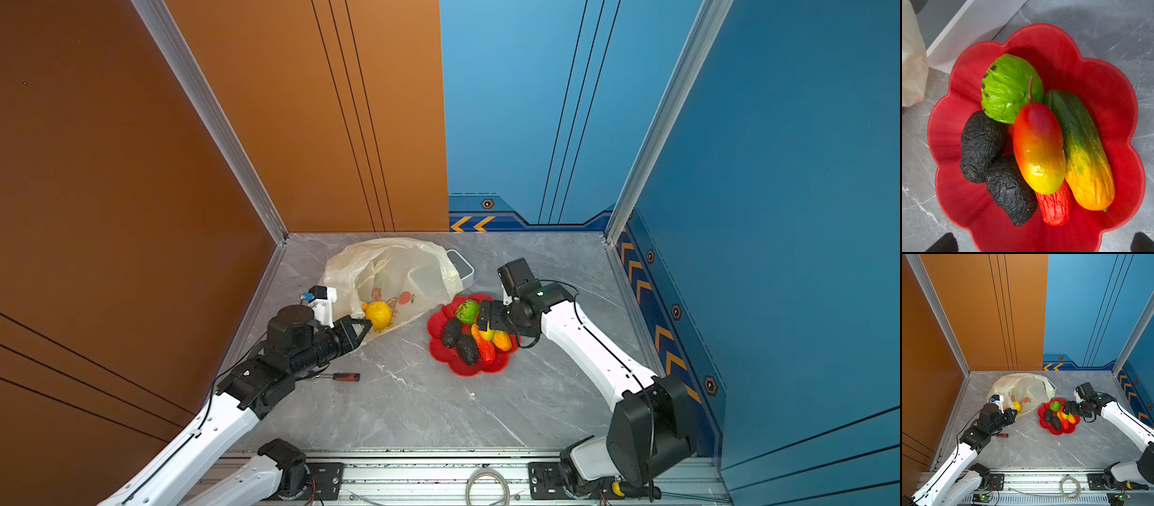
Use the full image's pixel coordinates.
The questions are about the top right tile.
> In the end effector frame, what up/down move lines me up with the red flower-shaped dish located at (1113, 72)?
6.9 centimeters up
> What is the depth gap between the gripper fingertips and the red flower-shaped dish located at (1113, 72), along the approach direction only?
10.8 centimeters
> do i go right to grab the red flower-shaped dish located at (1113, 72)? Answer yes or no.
Yes
